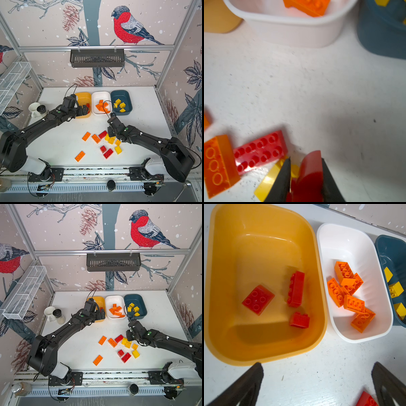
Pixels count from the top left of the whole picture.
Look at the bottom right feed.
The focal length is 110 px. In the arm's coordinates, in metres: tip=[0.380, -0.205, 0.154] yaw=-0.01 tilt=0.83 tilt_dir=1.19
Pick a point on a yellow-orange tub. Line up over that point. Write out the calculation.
Yellow-orange tub: pixel (260, 256)
Spot straight below the gripper: (295, 356)
Error right in the image ≈ -0.071 m
Error up in the image ≈ 0.177 m
Image right, in the arm's axes = (cos(yaw), sin(yaw)) = (cos(-0.01), sin(-0.01)) = (1.000, -0.010)
Image up, in the arm's axes = (-sin(yaw), cos(yaw)) = (0.010, 1.000)
Move = error right × image right + error up × image up = -0.071 × (1.000, -0.010) + 0.177 × (0.010, 1.000) = (-0.069, 0.178) m
Target = tip + move = (0.380, -0.205) + (-0.069, 0.178) = (0.311, -0.027) m
Distance to move = √((-0.069)² + 0.178²) = 0.191 m
Lined up before moving (within 0.02 m)? 0.191 ≥ 0.02, so no
